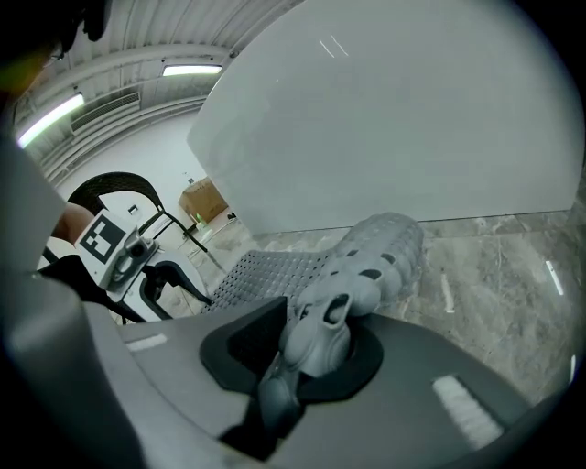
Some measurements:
How far away does the spot at (354, 105) sit from the point where this was shot in millimetres? No need to be exact. Leave out the unit.

201

Measure the straight-line distance from the spot at (238, 269) to the spot at (363, 156). (in millimetres) No need to be exact. Leave out the unit.

526

What distance is the spot at (194, 224) from the camera at in millimetres? No need to be exact. Leave out the unit.

2465

